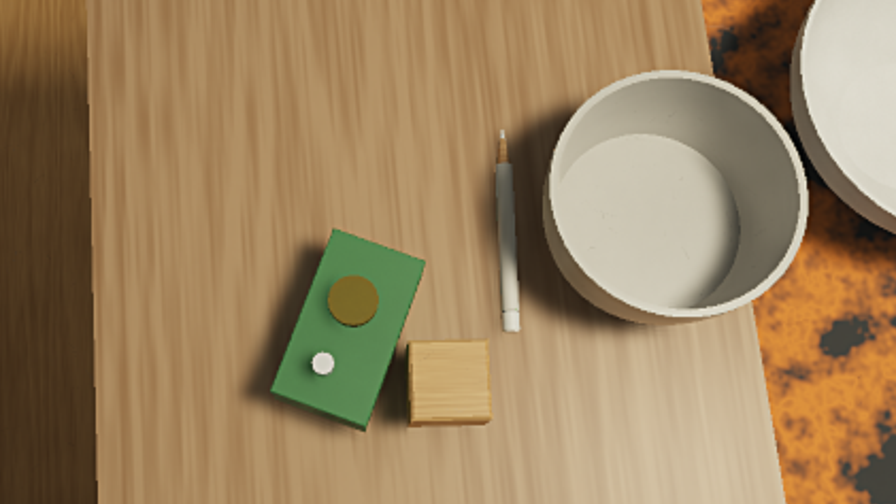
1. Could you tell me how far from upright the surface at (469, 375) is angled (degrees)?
~90 degrees
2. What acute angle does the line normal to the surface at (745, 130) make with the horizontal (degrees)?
~4 degrees
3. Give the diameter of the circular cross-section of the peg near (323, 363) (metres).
~0.009 metres
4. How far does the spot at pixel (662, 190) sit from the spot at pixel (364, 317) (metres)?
~0.160 metres
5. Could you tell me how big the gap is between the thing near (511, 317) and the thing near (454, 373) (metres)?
~0.013 metres
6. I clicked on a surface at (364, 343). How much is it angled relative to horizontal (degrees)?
~0 degrees
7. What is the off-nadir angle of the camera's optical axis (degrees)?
~14 degrees
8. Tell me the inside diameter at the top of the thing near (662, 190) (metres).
~0.102 metres
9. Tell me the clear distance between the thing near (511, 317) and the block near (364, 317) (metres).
~0.036 metres
